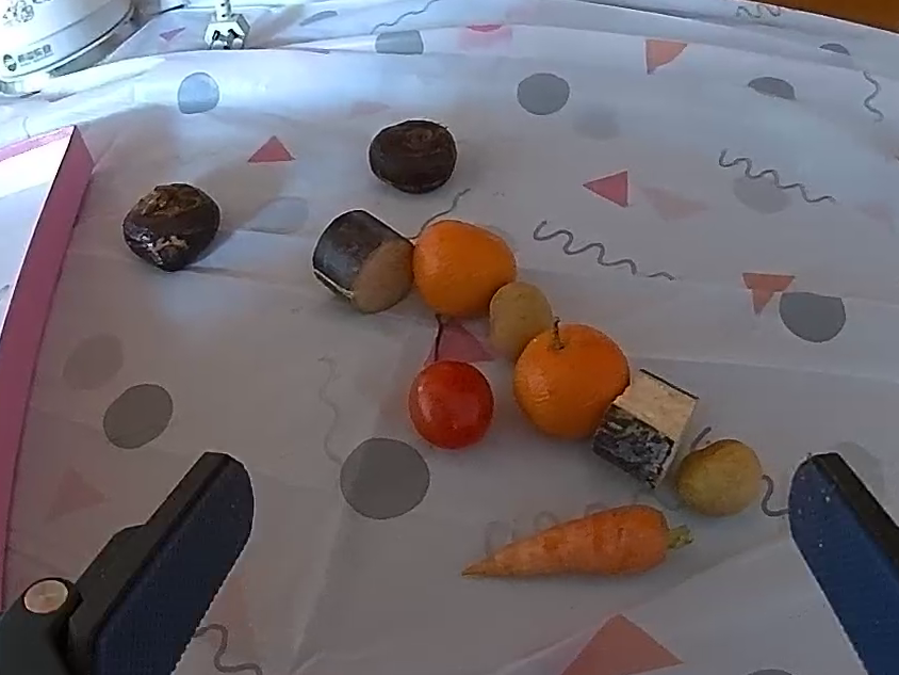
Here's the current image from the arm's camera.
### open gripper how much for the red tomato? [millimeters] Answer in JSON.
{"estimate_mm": 28}

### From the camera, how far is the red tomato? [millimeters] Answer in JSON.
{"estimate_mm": 211}

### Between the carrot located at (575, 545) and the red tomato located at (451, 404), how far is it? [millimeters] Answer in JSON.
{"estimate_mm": 62}

